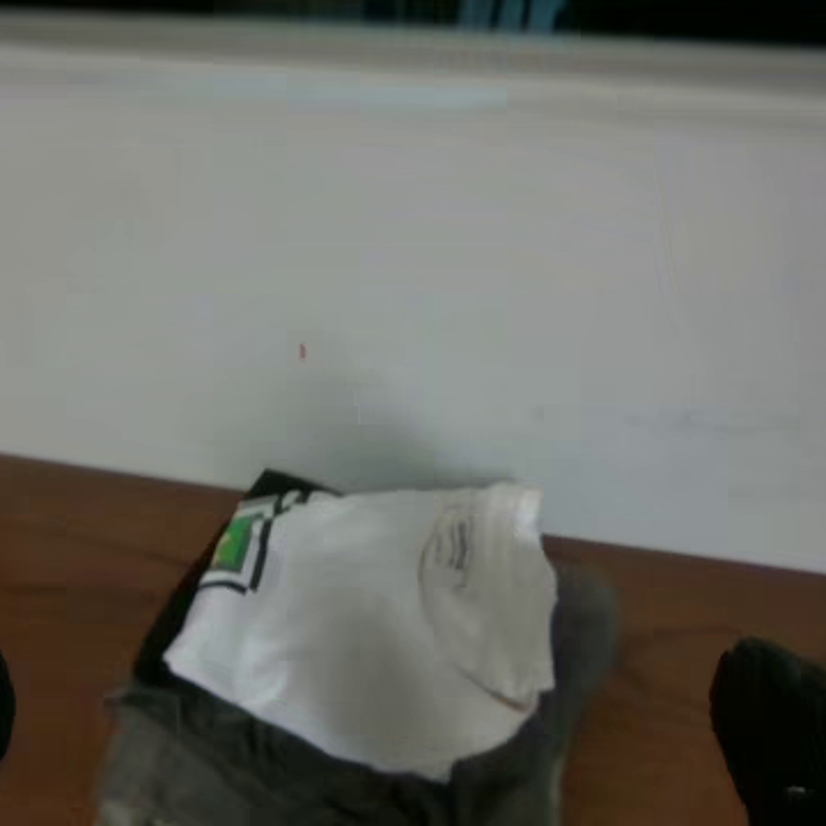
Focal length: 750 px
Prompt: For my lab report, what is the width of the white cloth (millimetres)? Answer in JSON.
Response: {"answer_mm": 218}

